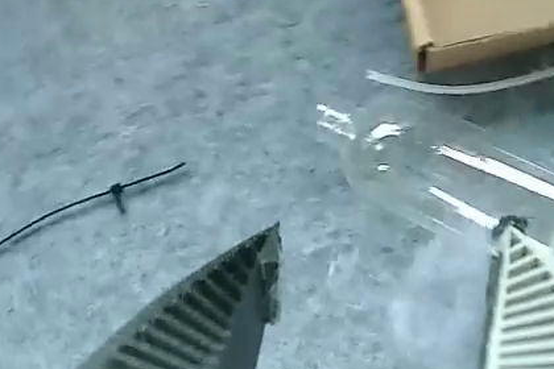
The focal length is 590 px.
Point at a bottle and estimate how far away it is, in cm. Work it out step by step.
Location: (422, 162)
Opposite edges: (437, 230), (486, 131)
Size in pixels = sqrt((486 - 437)^2 + (230 - 131)^2) = 110 px
Actual size: about 4.4 cm
Depth = focal length * actual size / size in pixels = 590 * 4.4 / 110 = 23.6 cm
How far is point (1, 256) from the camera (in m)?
0.281
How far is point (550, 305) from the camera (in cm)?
9.9
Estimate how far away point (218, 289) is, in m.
0.114
